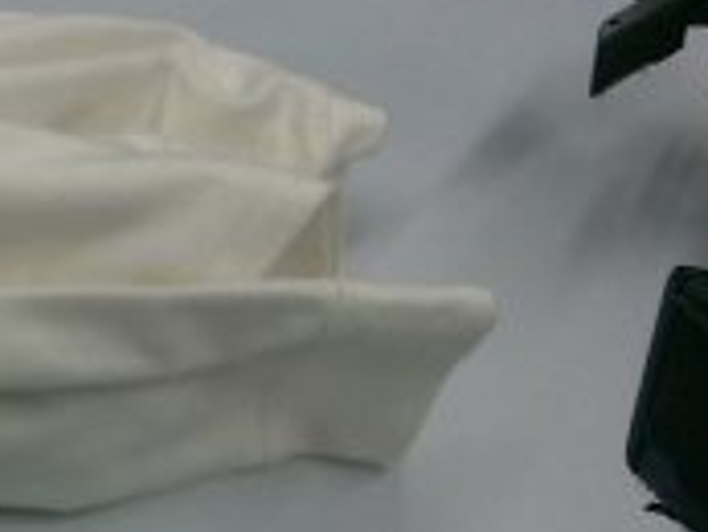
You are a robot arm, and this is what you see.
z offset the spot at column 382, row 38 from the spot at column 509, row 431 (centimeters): 16.1
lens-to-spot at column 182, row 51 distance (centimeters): 25.7
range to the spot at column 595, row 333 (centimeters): 31.4
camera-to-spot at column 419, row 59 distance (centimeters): 42.2
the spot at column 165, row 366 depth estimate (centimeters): 18.7
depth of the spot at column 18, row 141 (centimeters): 18.7
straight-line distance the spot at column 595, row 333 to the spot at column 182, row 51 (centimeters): 16.2
